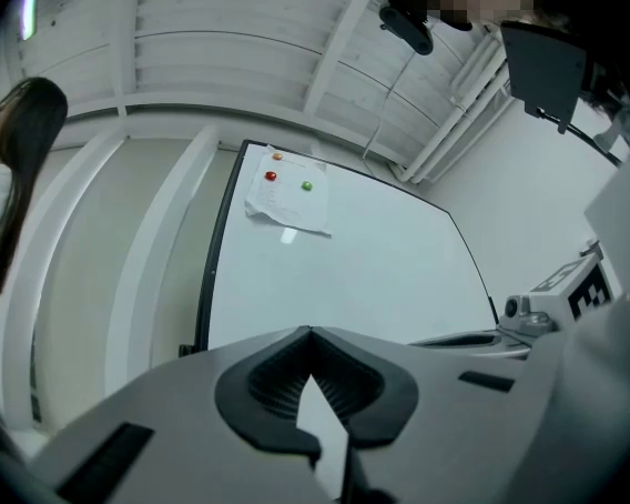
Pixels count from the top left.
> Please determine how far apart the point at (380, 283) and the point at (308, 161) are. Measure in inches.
17.9 inches
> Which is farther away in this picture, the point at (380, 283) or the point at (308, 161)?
The point at (308, 161)
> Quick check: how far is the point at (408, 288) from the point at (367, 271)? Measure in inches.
5.6 inches
